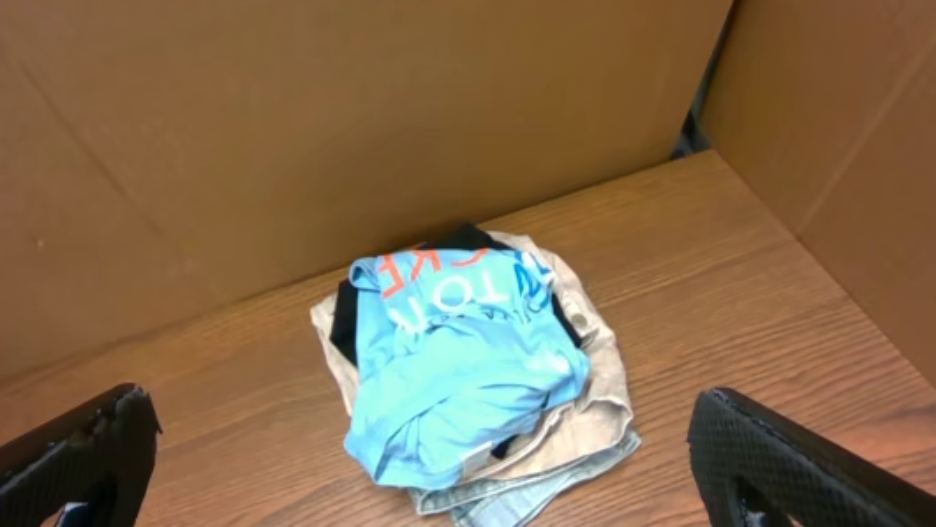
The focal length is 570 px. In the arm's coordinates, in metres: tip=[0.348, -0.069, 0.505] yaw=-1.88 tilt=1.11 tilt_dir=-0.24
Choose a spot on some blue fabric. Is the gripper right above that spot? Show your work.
Blue fabric: at (471, 362)
Where the gripper would land: below the image
Offset right in the image ≈ -0.006 m
Offset up in the image ≈ 0.171 m
Image right, in the arm's axes = (cos(yaw), sin(yaw)) = (cos(-1.88), sin(-1.88)) = (-0.304, -0.953)
Image up, in the arm's axes = (-sin(yaw), cos(yaw)) = (0.953, -0.304)
Move = offset right · image right + offset up · image up = -0.006 · (-0.304, -0.953) + 0.171 · (0.953, -0.304) = (0.165, -0.046) m
New position = tip + move = (0.348, -0.069) + (0.165, -0.046) = (0.513, -0.115) m
Distance to move = √(0.165² + (-0.046)²) = 0.171 m
Lined up (within 0.02 m)? 0.171 ≥ 0.02, so no
